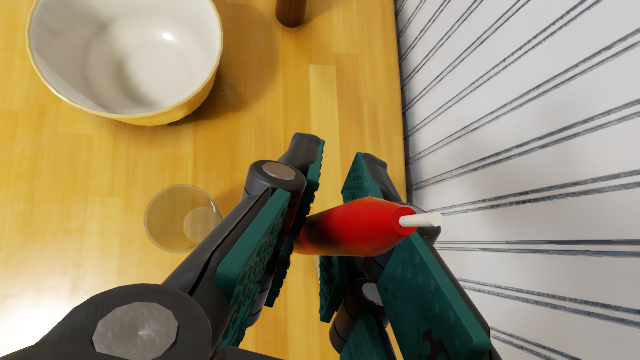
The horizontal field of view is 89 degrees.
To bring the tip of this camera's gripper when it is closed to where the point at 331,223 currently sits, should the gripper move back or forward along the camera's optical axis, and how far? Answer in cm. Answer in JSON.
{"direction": "back", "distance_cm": 6.1}

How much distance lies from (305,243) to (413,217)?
0.070m

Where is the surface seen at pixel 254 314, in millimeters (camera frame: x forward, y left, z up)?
(100, 20, -41)

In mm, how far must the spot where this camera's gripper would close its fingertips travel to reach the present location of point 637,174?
258

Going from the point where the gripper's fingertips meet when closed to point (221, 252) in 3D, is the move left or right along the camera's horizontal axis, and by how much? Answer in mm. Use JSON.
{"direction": "left", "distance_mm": 16}

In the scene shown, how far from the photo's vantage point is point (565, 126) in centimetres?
29.4

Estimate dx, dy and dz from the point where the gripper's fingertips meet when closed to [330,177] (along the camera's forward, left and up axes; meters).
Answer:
(0.410, -0.017, 0.018)

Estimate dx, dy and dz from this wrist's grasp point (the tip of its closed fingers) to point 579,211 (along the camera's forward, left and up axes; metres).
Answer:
(0.152, -0.224, -0.013)

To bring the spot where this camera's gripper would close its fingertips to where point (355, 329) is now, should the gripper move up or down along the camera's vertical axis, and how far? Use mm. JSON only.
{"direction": "down", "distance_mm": 30}

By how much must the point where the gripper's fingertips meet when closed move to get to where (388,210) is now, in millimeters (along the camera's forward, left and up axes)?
(-82, -9, 10)

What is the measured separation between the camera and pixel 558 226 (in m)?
0.300

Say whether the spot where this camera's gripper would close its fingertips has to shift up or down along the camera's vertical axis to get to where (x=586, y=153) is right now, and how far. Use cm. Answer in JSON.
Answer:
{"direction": "up", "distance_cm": 3.6}

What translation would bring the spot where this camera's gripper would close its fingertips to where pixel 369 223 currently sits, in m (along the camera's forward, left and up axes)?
(-0.078, -0.007, 0.007)

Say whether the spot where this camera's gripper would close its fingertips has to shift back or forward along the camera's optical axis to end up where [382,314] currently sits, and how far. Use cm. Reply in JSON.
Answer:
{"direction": "back", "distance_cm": 3.2}

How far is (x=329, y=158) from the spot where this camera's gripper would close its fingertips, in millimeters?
420

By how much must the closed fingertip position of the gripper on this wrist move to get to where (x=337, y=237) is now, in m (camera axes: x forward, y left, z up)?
(-0.065, -0.003, 0.003)

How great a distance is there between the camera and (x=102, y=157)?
48.2 cm

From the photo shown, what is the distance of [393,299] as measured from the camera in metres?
0.079
